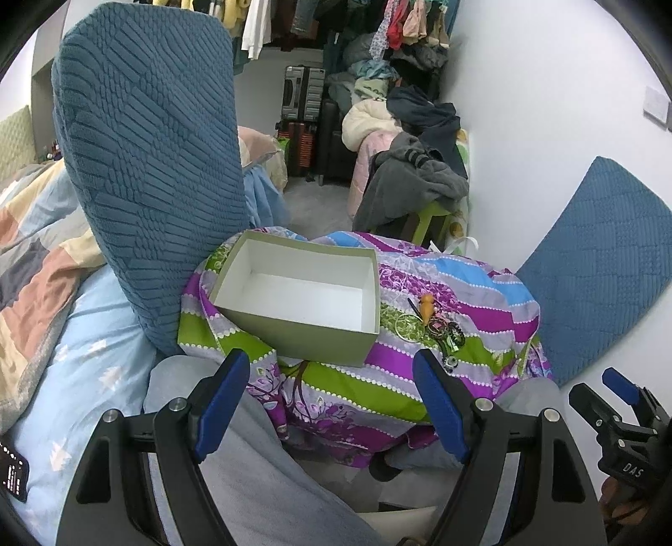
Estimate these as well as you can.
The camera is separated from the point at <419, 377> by 4.1 inches.
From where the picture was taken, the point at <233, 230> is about 19.3 inches away.
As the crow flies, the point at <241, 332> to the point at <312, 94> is 64.4 inches.
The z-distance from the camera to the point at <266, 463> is 7.8 inches.
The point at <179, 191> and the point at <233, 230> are 7.9 inches apart.
